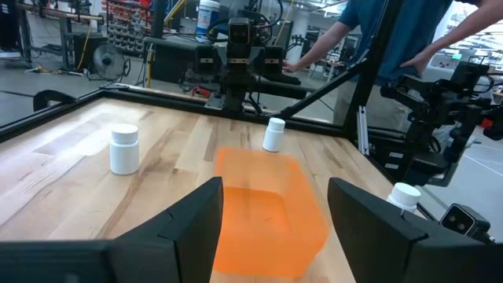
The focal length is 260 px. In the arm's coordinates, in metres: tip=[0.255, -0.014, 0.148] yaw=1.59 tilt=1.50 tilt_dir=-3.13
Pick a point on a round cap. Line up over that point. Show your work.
Round cap: pixel (124, 130)
Spot straight below the gripper: below the picture
Error right in the picture ≈ -0.184 m
Error up in the picture ≈ 0.254 m
Picture right, in the arm's axes = (cos(yaw), sin(yaw)) = (cos(1.59), sin(1.59)) = (-0.019, 1.000)
Picture up, in the arm's axes = (-sin(yaw), cos(yaw)) = (-1.000, -0.019)
Move = error right · picture right + error up · picture up = -0.184 · (-0.019, 1.000) + 0.254 · (-1.000, -0.019) = (-0.251, -0.189) m
New position = tip + move = (0.255, -0.014) + (-0.251, -0.189) = (0.004, -0.203) m
Distance to move = √((-0.251)² + (-0.189)²) = 0.314 m
Lined up before the move (within 0.02 m)? 0.314 ≥ 0.02, so no
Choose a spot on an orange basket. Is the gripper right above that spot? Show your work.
Orange basket: pixel (287, 244)
Spot straight below the gripper: below the picture
Error right in the picture ≈ 0.047 m
Error up in the picture ≈ 0.096 m
Picture right, in the arm's axes = (cos(yaw), sin(yaw)) = (cos(1.59), sin(1.59)) = (-0.019, 1.000)
Picture up, in the arm's axes = (-sin(yaw), cos(yaw)) = (-1.000, -0.019)
Move = error right · picture right + error up · picture up = 0.047 · (-0.019, 1.000) + 0.096 · (-1.000, -0.019) = (-0.097, 0.045) m
New position = tip + move = (0.255, -0.014) + (-0.097, 0.045) = (0.158, 0.031) m
Distance to move = √((-0.097)² + 0.045²) = 0.107 m
Lined up (within 0.02 m)? 0.107 ≥ 0.02, so no
